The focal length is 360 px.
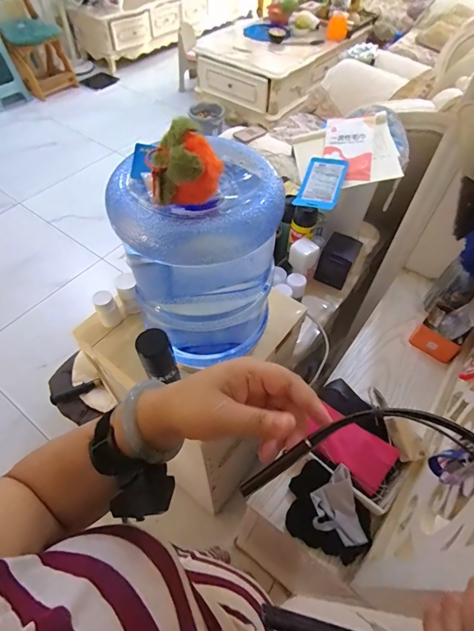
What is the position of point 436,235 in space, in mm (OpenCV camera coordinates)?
(500, -202, 904)

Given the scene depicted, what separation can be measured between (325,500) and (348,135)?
910mm

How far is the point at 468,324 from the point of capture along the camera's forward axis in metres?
0.748

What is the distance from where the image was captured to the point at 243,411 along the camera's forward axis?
27.0cm

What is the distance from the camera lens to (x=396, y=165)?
3.145 feet

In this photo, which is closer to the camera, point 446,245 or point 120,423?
point 120,423

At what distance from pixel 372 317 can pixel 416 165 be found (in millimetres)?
622

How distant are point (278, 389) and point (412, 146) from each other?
1152mm

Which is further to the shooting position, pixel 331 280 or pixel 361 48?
pixel 361 48

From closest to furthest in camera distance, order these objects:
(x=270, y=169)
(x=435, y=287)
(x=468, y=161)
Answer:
(x=270, y=169), (x=468, y=161), (x=435, y=287)

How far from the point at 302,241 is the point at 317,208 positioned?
0.300 ft

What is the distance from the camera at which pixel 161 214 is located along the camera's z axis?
15.45 inches

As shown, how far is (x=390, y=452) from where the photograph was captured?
59.4 cm

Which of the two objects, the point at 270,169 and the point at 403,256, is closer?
the point at 270,169

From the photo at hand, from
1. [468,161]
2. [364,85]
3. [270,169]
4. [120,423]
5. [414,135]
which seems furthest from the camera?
[364,85]

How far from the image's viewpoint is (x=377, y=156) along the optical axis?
0.964 metres

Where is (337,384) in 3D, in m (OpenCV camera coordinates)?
(0.187, 0.130, 0.674)

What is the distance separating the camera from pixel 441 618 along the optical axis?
0.762 feet

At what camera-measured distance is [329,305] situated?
3.587 feet

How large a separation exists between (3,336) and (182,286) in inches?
67.19

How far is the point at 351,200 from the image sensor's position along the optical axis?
106.5 cm

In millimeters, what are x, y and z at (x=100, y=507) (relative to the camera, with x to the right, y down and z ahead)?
(-130, 184, 344)

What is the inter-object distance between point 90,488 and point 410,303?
32.24 inches
